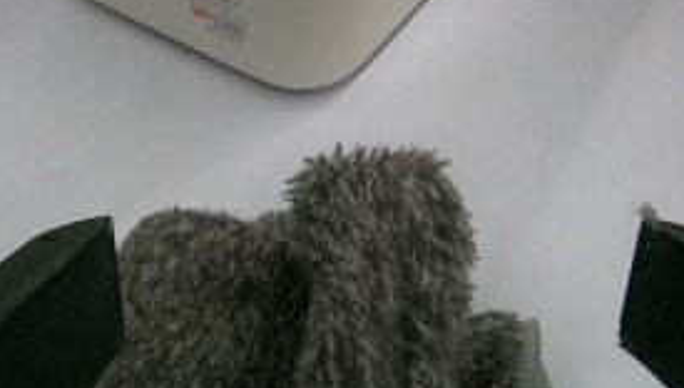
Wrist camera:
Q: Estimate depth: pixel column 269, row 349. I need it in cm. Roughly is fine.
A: 13cm.
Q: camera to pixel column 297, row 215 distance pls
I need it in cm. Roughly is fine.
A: 11cm.
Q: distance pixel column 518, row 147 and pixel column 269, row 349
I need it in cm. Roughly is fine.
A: 14cm.
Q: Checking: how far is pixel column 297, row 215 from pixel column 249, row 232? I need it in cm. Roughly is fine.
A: 3cm.
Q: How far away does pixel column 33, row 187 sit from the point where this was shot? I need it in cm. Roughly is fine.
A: 21cm.
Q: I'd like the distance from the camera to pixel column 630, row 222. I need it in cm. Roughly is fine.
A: 21cm.
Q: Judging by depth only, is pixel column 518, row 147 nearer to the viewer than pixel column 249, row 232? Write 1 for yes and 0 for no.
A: 0
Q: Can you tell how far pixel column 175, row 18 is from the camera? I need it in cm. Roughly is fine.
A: 22cm.
